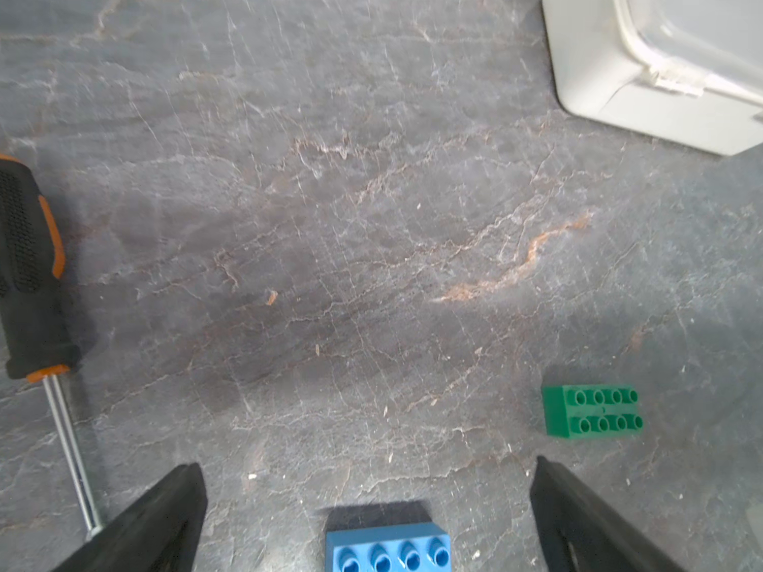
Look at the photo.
- Does the long green brick seen at <592, 410> lie closer than 400 millimetres to the tips of the claw? Return a boolean.
- True
- Does the long blue brick seen at <390, 568> lie closer than 230 millimetres to the tips of the claw? Return a boolean.
- True
- Does the black-and-orange screwdriver seen at <16, 263> lie closer than 300 millimetres to the tips of the claw? Return a boolean.
- True
